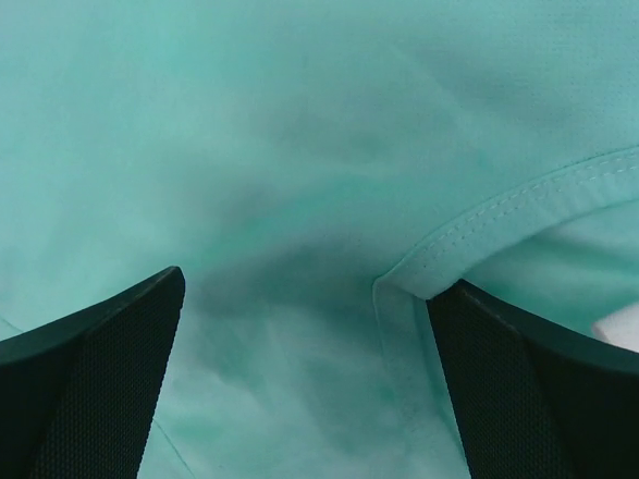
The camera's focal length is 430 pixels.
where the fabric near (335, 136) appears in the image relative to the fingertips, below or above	above
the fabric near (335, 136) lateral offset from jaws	right 1.0 centimetres
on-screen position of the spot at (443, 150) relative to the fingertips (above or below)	above
